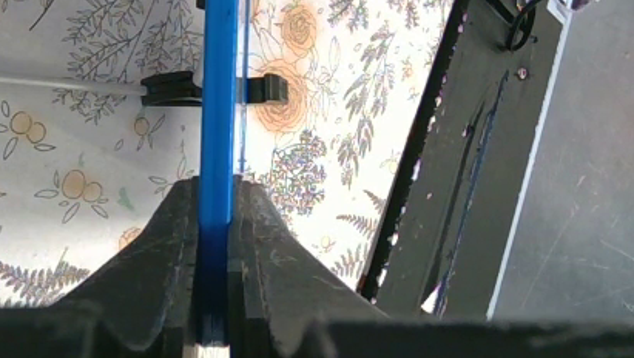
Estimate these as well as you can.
Between pixel <185, 275> and pixel <394, 111>, the nearer to the camera turns out to be pixel <185, 275>.
Pixel <526, 65> lies at a distance from pixel <134, 301> of about 50.2 centimetres.
In camera coordinates, pixel <526, 65> has a depth of 53.5 centimetres.
In this photo, of pixel <623, 33> and pixel <412, 53>, the one closer to the camera is pixel <412, 53>.
The camera is separated from pixel <134, 301> by 7.9 centimetres.
Measured in 3D, the distance from pixel <394, 111> to pixel <185, 275> is 35.6 centimetres.
From pixel <623, 33> to pixel <412, 53> it is 30.5 centimetres.
Pixel <104, 73> has a depth from the camera of 29.4 centimetres.
